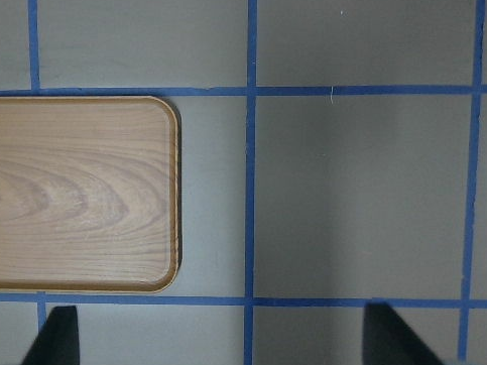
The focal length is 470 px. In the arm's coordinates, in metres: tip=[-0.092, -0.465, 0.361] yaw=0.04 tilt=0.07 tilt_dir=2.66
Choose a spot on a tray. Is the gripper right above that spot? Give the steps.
Tray: at (38, 194)
Spot straight below the gripper: (211, 175)
Offset right in the image ≈ -0.198 m
Offset up in the image ≈ -0.021 m
Image right, in the arm's axes = (cos(yaw), sin(yaw)) = (cos(0.04), sin(0.04)) = (0.999, 0.040)
Image up, in the arm's axes = (-sin(yaw), cos(yaw)) = (-0.040, 0.999)
Move = offset right × image right + offset up × image up = -0.198 × (0.999, 0.040) + (-0.021) × (-0.040, 0.999) = (-0.197, -0.029) m
Goal = tip + move = (-0.092, -0.465) + (-0.197, -0.029) = (-0.289, -0.494) m
Length of the move = √((-0.197)² + (-0.029)²) = 0.199 m
Lined up (within 0.02 m)? 0.199 ≥ 0.02, so no
